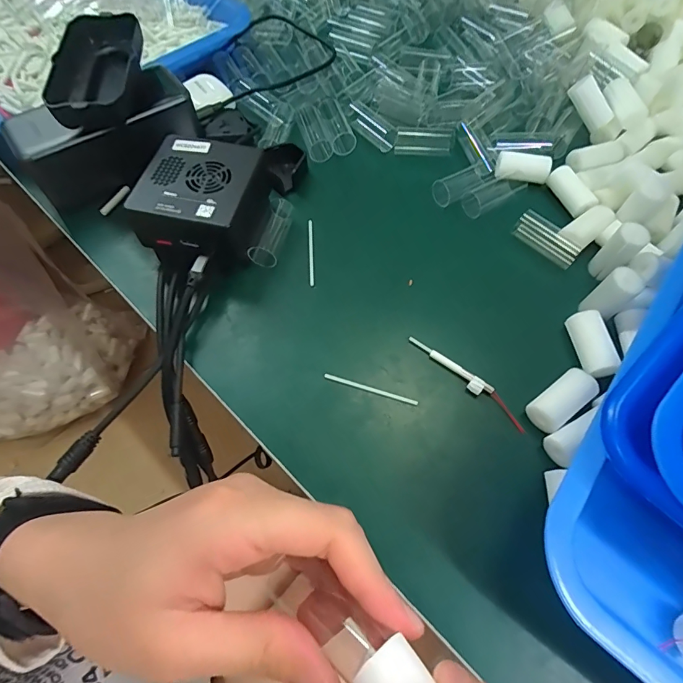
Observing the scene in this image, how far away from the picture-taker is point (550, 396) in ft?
0.821

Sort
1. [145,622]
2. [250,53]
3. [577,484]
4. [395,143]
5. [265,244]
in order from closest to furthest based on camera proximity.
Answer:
[145,622] → [577,484] → [265,244] → [395,143] → [250,53]

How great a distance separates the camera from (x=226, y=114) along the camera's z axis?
1.174 ft

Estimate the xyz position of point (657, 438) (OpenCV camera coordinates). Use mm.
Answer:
(140, 43, 185)

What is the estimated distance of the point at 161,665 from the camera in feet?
0.431

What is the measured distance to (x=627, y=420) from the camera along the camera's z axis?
0.639 feet

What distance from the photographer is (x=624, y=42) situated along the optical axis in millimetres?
388

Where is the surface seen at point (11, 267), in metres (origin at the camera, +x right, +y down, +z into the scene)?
(-0.703, -0.157, 0.889)

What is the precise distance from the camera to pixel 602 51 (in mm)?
384

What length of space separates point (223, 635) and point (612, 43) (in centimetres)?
53.0

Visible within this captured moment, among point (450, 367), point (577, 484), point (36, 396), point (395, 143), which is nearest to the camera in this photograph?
point (577, 484)

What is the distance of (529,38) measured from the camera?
1.301 feet

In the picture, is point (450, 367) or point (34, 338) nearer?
point (450, 367)

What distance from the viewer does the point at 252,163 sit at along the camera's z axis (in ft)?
0.935

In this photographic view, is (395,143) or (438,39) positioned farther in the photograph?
(438,39)

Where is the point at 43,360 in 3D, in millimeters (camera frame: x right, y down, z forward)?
(-632, 40, 886)

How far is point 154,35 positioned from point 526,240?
415 millimetres

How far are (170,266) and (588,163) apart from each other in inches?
13.34

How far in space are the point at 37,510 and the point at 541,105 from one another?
471mm

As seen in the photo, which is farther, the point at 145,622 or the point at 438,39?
the point at 438,39

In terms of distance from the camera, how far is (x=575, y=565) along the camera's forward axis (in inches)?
6.99

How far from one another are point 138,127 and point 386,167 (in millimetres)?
200

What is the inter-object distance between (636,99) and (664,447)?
1.042ft
